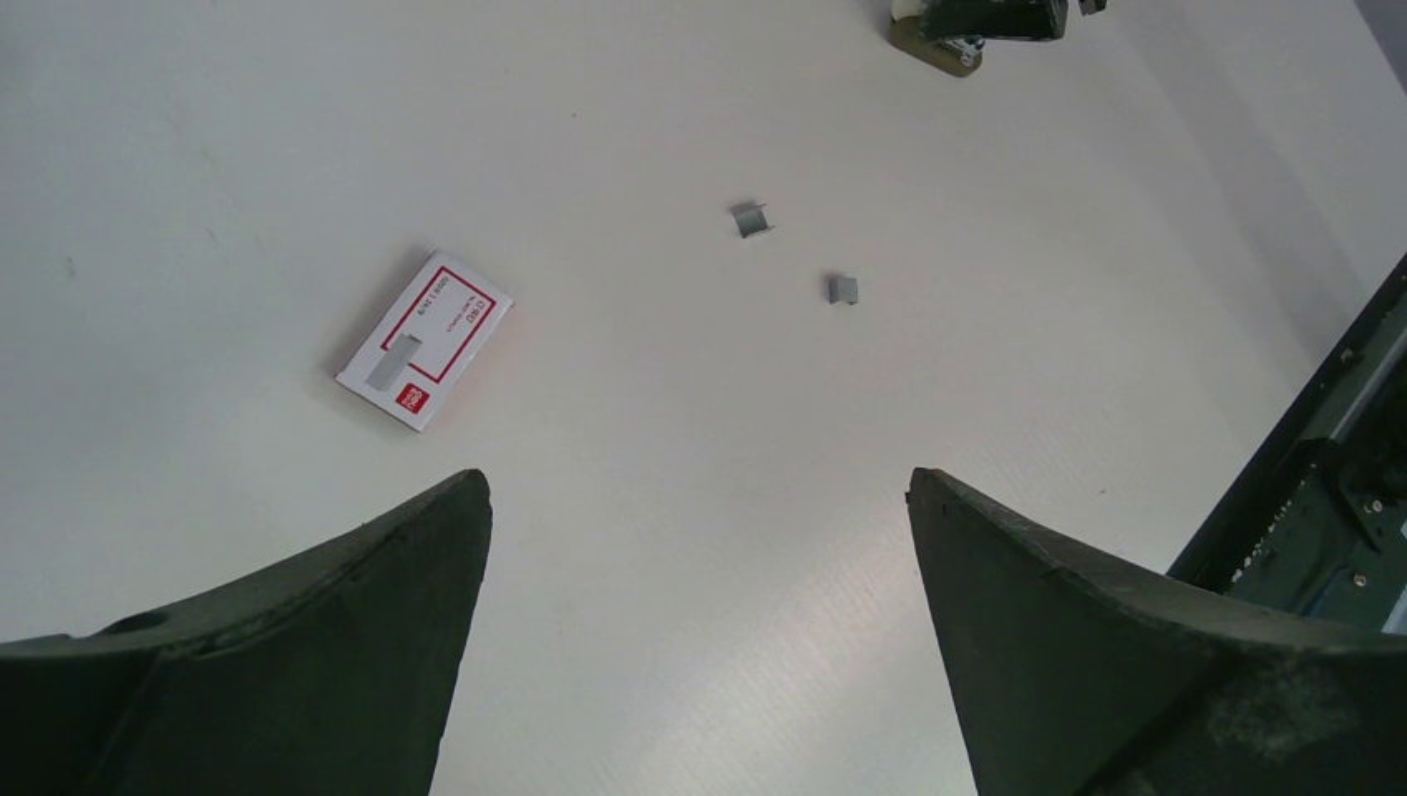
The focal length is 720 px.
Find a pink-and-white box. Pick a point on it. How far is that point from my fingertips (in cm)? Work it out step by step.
Where the fingertips would meet: at (699, 487), depth ≈ 14.9 cm
Pink-and-white box: at (402, 372), depth ≈ 28.8 cm
Ahead = object depth - fingertip depth = 28.8 - 14.9 = 13.9 cm
Right of the fingertips ≈ -12.2 cm
Down from the fingertips ≈ -3.0 cm
Distance = sqrt(ahead^2 + right^2 + down^2) = sqrt(13.9^2 + (-12.2)^2 + (-3.0)^2) = 18.7 cm
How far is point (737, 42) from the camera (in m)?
0.379
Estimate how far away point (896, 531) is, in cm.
37.3
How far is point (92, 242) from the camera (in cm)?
26.7
